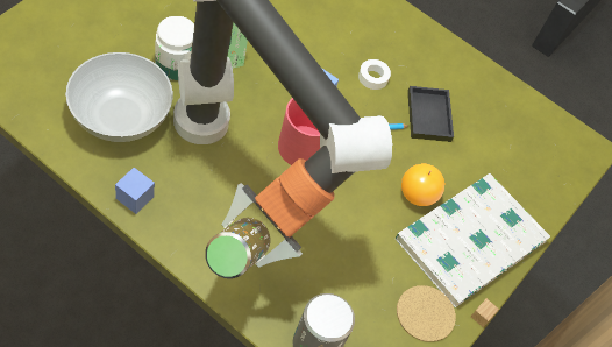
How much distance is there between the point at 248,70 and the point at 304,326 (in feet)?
1.806

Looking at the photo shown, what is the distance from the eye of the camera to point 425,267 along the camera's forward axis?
1399mm

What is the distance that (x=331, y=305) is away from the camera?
1.222 metres

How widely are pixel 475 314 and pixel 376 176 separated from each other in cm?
29.2

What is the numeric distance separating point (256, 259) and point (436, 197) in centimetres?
37.4

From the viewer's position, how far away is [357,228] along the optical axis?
4.686 ft

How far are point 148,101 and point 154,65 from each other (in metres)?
0.064

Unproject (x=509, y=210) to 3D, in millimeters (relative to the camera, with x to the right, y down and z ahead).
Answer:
(345, 63, 1476)

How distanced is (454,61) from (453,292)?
1.650ft

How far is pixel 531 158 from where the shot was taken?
1.568 metres

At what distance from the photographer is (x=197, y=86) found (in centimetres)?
135.6

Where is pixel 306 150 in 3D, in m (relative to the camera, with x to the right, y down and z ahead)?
(0.001, -0.038, 1.428)

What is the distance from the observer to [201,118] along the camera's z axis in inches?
56.39

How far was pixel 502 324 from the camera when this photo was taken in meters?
2.394

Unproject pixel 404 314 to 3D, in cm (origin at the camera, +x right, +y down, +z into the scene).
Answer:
(15.5, 22.3, 135.2)

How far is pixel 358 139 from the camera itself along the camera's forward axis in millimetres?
1144

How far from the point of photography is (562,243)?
101.27 inches
